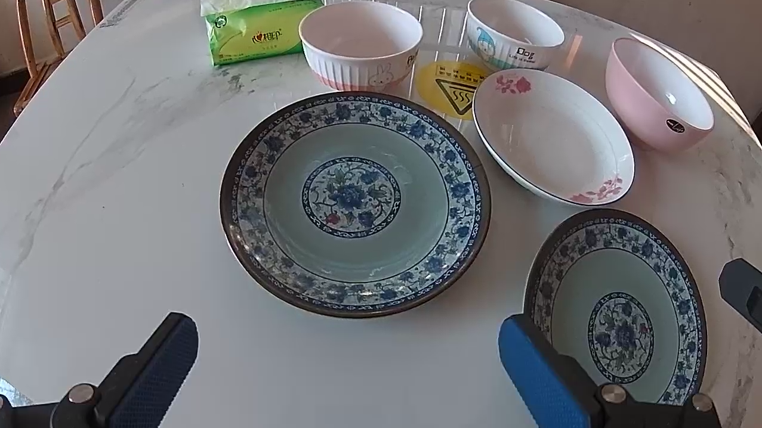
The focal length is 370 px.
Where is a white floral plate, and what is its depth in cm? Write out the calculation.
Pixel: (354, 201)
Endpoints: (220, 204), (489, 204)
Apparent span = 489 − 220 = 269 px
True span ≈ 19.4 cm
Distance = focal length × true span / apparent span = 370 × 19.4 / 269 = 26.7 cm
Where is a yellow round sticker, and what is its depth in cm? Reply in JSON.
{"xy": [444, 83], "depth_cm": 35.7}
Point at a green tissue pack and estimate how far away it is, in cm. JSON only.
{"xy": [252, 18], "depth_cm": 34.1}
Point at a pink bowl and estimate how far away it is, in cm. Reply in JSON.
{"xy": [650, 102], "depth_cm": 24.5}
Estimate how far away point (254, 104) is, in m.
0.340
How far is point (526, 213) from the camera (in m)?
0.272
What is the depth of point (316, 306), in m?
0.214
